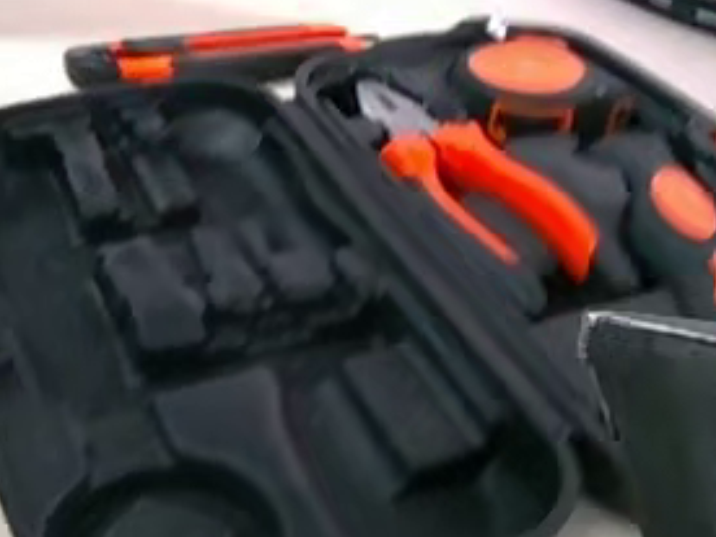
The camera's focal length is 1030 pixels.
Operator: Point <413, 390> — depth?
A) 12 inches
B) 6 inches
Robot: A
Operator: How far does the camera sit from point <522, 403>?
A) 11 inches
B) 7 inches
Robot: A
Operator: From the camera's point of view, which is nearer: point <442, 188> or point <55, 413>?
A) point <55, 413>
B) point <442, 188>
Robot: A
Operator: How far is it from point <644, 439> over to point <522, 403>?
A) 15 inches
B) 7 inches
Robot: B
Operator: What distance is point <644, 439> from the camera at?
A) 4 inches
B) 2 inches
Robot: A
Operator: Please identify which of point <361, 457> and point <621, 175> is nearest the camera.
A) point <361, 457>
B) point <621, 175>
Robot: A
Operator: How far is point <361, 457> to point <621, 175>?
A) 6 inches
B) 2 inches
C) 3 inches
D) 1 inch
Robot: A
